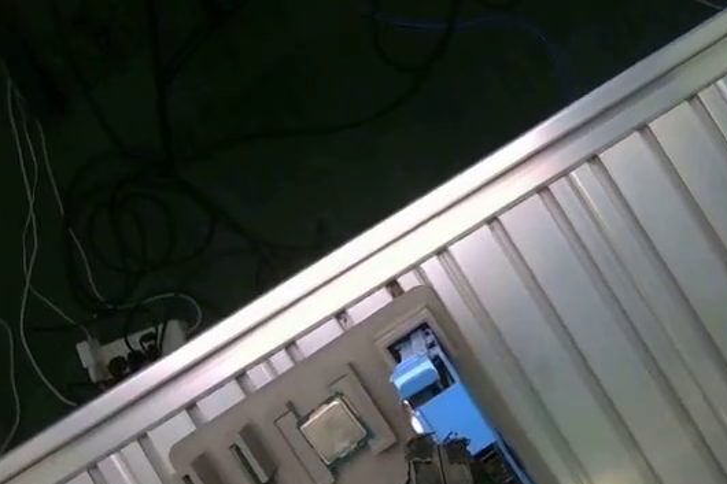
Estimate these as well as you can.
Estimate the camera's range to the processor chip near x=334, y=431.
I'd say 34.2 centimeters.
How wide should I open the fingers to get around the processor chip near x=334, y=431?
About 3.3 centimeters across.
